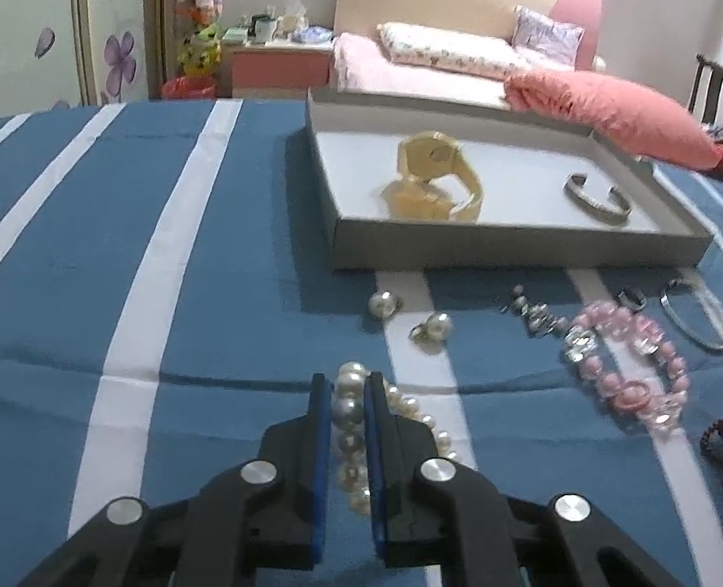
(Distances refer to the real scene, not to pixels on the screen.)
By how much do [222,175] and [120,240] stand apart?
0.093 metres

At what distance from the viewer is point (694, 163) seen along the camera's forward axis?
3.702ft

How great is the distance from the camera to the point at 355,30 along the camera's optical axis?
1.845m

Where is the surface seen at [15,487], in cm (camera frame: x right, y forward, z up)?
(-13.6, 11.9, -7.9)

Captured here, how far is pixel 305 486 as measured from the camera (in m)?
0.078

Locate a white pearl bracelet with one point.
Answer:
[349,443]

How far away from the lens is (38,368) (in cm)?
16.0

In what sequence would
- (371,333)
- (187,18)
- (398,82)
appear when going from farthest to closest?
(187,18) > (398,82) > (371,333)

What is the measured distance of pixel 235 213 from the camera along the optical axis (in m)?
0.262

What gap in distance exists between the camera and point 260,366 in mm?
185

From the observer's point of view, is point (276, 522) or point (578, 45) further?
point (578, 45)

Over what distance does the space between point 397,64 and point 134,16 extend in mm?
1158

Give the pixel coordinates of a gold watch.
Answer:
[437, 176]

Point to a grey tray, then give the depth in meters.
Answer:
(519, 247), 0.243 meters

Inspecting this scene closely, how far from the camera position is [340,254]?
226 millimetres

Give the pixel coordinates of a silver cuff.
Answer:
[597, 199]

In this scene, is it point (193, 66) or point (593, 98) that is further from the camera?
point (193, 66)

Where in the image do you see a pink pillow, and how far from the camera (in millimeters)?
[611, 116], 1068 millimeters

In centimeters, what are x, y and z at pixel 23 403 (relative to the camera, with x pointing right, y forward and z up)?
(-14.9, 14.6, -5.0)

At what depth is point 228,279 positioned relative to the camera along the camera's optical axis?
0.221 metres

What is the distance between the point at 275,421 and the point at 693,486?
0.207 m

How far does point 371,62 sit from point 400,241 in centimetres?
161.1
